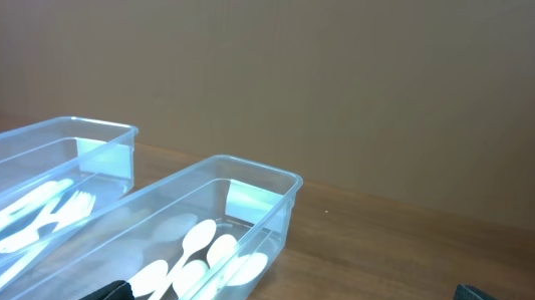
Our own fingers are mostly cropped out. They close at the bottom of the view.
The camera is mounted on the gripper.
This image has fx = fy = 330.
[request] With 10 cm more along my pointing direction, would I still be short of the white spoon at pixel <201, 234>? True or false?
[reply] true
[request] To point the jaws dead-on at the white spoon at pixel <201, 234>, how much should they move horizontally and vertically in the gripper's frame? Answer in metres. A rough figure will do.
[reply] left 0.12, down 0.16
